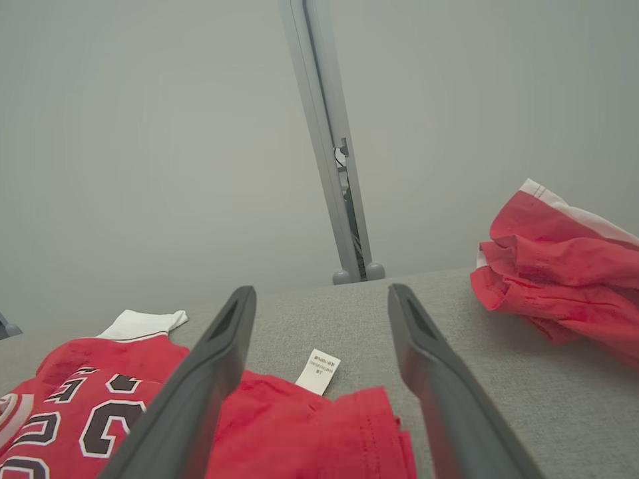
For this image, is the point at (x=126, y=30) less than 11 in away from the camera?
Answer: no
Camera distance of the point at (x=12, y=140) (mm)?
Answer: approx. 640 mm
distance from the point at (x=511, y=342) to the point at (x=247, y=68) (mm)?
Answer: approx. 550 mm
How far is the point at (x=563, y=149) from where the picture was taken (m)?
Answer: approx. 0.552 m
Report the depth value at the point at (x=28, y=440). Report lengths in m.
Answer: approx. 0.209 m
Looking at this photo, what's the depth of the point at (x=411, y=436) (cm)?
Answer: approx. 19.5 cm
